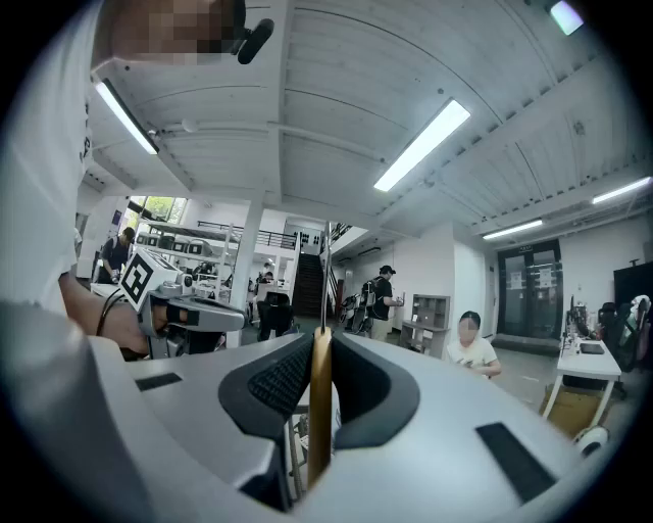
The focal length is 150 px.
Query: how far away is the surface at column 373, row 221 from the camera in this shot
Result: 322.8 centimetres.
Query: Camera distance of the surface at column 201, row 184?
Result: 243.2 centimetres from the camera.
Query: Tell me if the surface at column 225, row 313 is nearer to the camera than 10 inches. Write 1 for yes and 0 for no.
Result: 1
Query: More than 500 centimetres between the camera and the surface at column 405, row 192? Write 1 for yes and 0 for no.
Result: 0
